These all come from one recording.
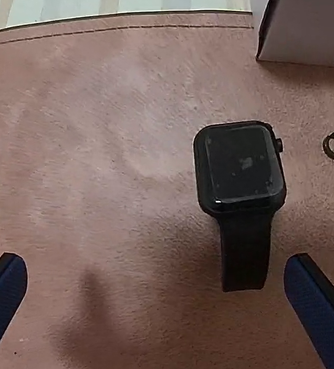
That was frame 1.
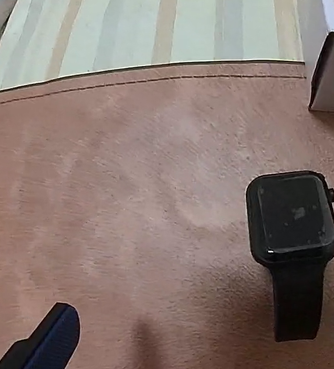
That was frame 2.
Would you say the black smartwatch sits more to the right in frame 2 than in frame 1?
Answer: Yes
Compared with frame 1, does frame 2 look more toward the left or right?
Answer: Left
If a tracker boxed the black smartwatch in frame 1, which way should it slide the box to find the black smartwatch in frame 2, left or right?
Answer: Right
